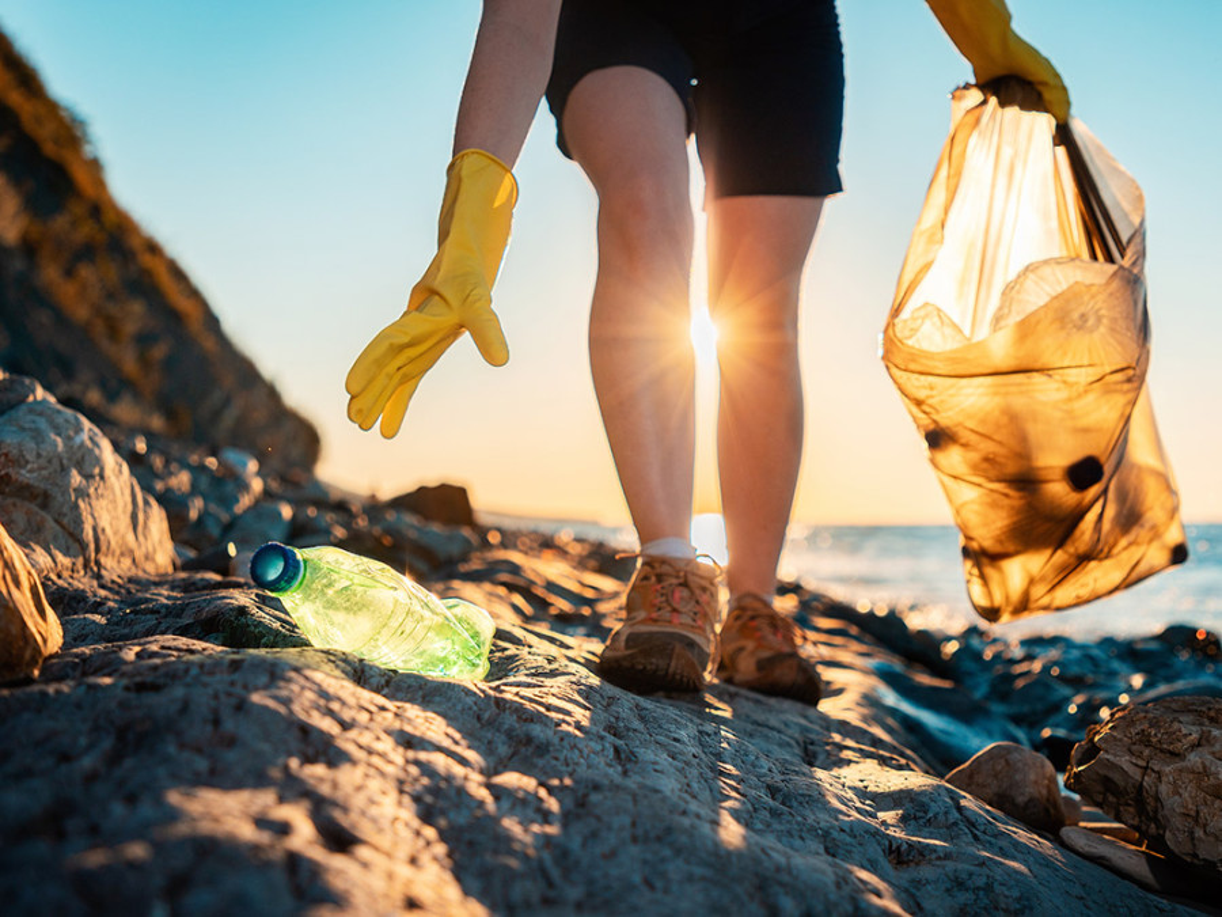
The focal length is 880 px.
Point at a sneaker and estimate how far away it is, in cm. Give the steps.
Pixel: (664, 628)
Edges: (638, 692), (693, 560)
Apparent size = sqrt((693 - 638)^2 + (692 - 560)^2) = 143 px
Real size: about 13.0 cm
Depth = focal length * real size / apparent size = 880 * 13.0 / 143 = 80.0 cm
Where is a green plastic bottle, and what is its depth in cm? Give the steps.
Pixel: (375, 610)
Edges: (250, 561), (486, 656)
Apparent size = sqrt((486 - 250)^2 + (656 - 561)^2) = 254 px
Real size: about 19.8 cm
Depth = focal length * real size / apparent size = 880 * 19.8 / 254 = 68.6 cm
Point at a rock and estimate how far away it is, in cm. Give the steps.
Pixel: (1013, 784)
Edges: (968, 761), (1063, 811)
Apparent size = sqrt((1063 - 968)^2 + (811 - 761)^2) = 107 px
Real size: about 9.3 cm
Depth = focal length * real size / apparent size = 880 * 9.3 / 107 = 76.5 cm
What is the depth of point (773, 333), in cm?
98.7
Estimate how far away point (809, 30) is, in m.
0.98
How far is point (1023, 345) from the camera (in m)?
0.96
